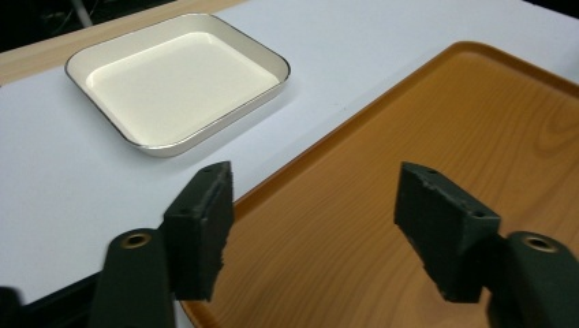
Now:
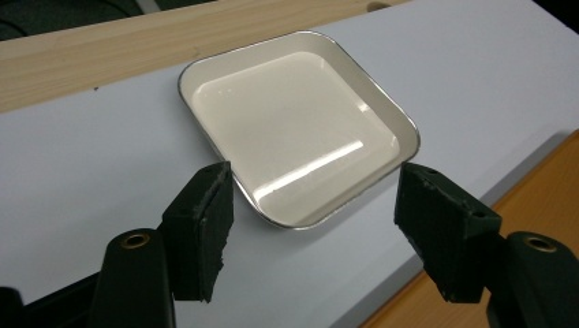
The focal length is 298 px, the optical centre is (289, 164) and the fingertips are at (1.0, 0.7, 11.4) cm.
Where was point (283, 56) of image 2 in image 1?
[174, 38]
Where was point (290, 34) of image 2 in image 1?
[175, 18]
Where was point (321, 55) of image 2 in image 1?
[209, 32]
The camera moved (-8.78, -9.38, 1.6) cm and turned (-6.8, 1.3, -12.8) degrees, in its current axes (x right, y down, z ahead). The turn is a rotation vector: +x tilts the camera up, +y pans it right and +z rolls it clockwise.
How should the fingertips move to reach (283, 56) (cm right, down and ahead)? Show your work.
Same point in image 1: (174, 38)
Lens distortion: small
With the camera's turn undone = (174, 38) rotated by (6.8, -1.3, 12.8) degrees = (196, -33)
Disparity in y = -33 − 56 = -89 px
Pixels from centre = -33 − 164 = -197 px
Depth = (focal length × move down − pixels from centre × move ahead) / disparity = (298 × (-9.38) − (-197) × 1.6) / (-89) = (-2795.24 − (-315.2)) / (-89) = -2480.04 / (-89) = 27.9 cm
Right of the camera = (x − centre x) × depth / focal length = (283 − 289) × 27.9 / 298 = -0.6 cm
Down from the camera = (y − centre y) × depth / focal length = (56 − 164) × 27.9 / 298 = -10.1 cm
Offset = (right, down, depth) − fingertips = (-0.6, -10.1, 27.9) − (1.0, 0.7, 11.4) = (-1.6, -10.8, 16.5) cm
Would closing now pinch that exact spot? no
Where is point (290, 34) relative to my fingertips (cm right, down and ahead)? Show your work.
Same point in image 1: (175, 18)
Lens distortion: small
With the camera's turn undone = (175, 18) rotated by (6.8, -1.3, 12.8) degrees = (201, -55)
Disparity in x = 201 − 290 = -89 px
Pixels from centre = 201 − 289 = -88 px
Depth = (focal length × move right − pixels from centre × move ahead) / disparity = (298 × (-8.78) − (-88) × 1.6) / (-89) = (-2616.44 − (-140.8)) / (-89) = -2475.64 / (-89) = 27.8 cm
Right of the camera = (x − centre x) × depth / focal length = (290 − 289) × 27.8 / 298 = 0.1 cm
Down from the camera = (y − centre y) × depth / focal length = (34 − 164) × 27.8 / 298 = -12.1 cm
Offset = (right, down, depth) − fingertips = (0.1, -12.1, 27.8) − (1.0, 0.7, 11.4) = (-0.9, -12.8, 16.4) cm
Would closing now pinch that exact spot? no
